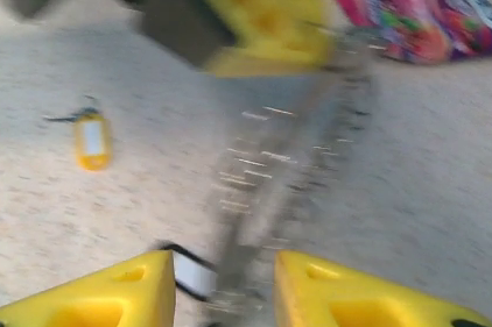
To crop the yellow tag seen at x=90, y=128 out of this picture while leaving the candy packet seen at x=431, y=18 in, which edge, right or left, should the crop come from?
Left.
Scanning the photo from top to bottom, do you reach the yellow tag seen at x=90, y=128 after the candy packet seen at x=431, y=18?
Yes.
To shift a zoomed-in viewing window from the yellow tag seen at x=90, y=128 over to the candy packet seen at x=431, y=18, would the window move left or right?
Right.
